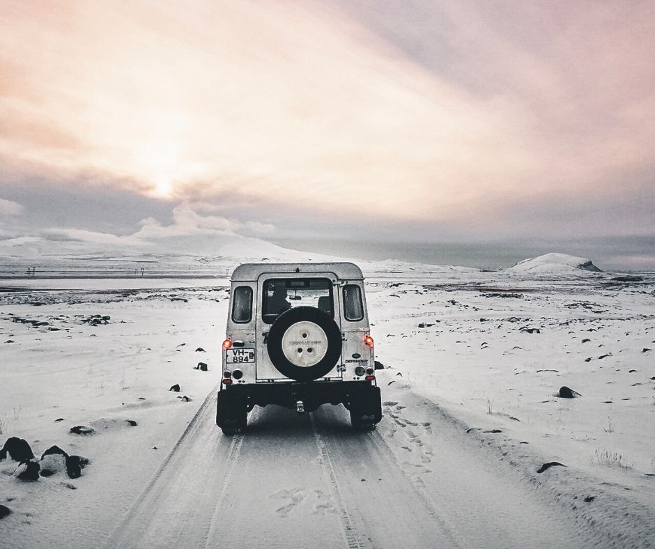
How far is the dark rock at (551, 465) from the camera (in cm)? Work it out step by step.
Endpoints: (536, 471), (563, 463)
Physical size ≈ 35.9 cm
Size in the image = √((563 − 536)² + (471 − 463)²) = 28 px
Focal length ≈ 410 px
Depth = focal length × physical size ÷ size in the image = 410 × 35.9 ÷ 28 = 525.7 cm
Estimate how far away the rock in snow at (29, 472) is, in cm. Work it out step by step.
Endpoints: (16, 475), (40, 475)
Physical size ≈ 28.9 cm
Size in the image = 40 − 16 = 24 px
Depth = focal length × physical size ÷ size in the image = 410 × 28.9 ÷ 24 = 493.7 cm
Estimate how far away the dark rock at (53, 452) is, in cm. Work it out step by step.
Endpoints: (41, 456), (69, 455)
Physical size ≈ 38.5 cm
Size in the image = √((69 − 41)² + (456 − 455)²) = 28 px
Depth = focal length × physical size ÷ size in the image = 410 × 38.5 ÷ 28 = 563.8 cm
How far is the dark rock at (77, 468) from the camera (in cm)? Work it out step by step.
Endpoints: (73, 455), (73, 479)
Physical size ≈ 31.9 cm
Size in the image = 479 − 455 = 24 px
Depth = focal length × physical size ÷ size in the image = 410 × 31.9 ÷ 24 = 545.0 cm
